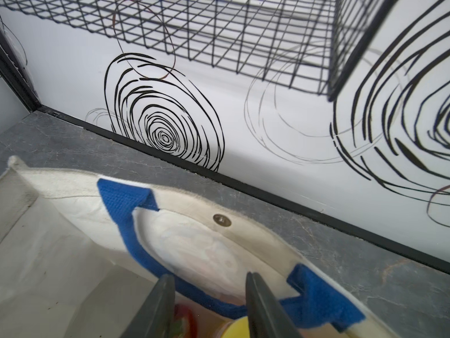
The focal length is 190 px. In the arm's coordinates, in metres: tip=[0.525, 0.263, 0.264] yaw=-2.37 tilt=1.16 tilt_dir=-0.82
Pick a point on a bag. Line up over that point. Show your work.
Bag: pixel (54, 256)
Going straight down, the gripper lands at: (202, 324)
Offset right in the picture ≈ -0.144 m
Offset up in the picture ≈ 0.037 m
Picture right, in the arm's axes = (cos(yaw), sin(yaw)) = (cos(-2.37), sin(-2.37)) = (-0.717, -0.697)
Picture up, in the arm's axes = (-sin(yaw), cos(yaw)) = (0.697, -0.717)
Move = offset right * picture right + offset up * picture up = -0.144 * (-0.717, -0.697) + 0.037 * (0.697, -0.717) = (0.129, 0.074) m
Target = tip + move = (0.525, 0.263) + (0.129, 0.074) = (0.654, 0.337) m
Length of the move = sqrt(0.129^2 + 0.074^2) = 0.149 m
Already lined up (within 0.02 m)? 0.149 >= 0.02, so no
